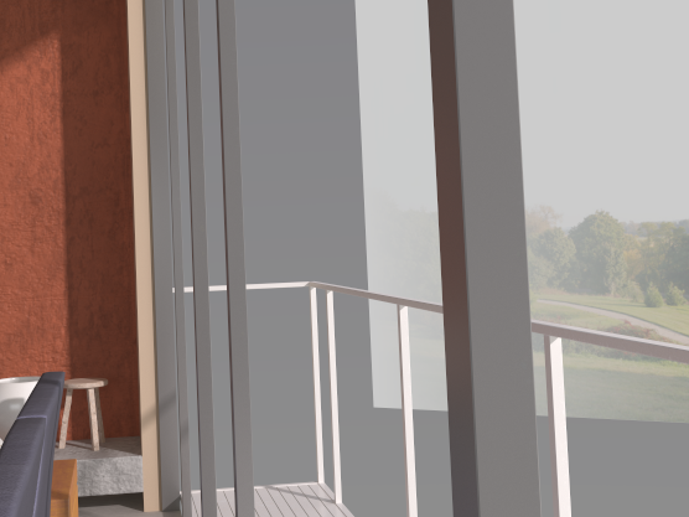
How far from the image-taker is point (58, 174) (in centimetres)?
589

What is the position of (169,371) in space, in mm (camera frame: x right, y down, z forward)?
(-866, 554, 5431)

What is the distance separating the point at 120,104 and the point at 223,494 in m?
2.15

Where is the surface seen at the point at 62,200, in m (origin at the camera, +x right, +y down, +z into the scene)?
(-1.54, -0.32, 5.90)

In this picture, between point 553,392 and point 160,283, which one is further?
point 160,283

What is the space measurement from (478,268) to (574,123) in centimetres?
2157

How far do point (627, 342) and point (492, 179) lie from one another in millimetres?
1615

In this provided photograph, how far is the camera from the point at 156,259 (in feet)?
17.8

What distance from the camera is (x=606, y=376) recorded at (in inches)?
846

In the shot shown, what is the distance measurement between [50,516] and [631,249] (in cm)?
1916

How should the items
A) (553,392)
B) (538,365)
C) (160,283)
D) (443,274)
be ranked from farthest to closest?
(538,365), (160,283), (553,392), (443,274)

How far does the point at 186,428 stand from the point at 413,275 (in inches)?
745

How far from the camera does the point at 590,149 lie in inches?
844

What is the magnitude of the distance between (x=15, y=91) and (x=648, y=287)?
17001 millimetres

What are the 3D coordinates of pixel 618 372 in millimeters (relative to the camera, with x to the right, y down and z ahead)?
(5157, 2123, 21394)

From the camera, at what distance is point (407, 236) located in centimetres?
2330

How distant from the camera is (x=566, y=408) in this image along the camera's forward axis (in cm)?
2189

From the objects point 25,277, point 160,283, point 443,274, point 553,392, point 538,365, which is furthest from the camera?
point 538,365

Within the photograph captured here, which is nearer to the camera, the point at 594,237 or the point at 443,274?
the point at 443,274

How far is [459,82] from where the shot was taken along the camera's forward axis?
62 centimetres

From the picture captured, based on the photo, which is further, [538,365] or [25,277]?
[538,365]

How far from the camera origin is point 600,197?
843 inches

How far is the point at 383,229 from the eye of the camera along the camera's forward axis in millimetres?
23556
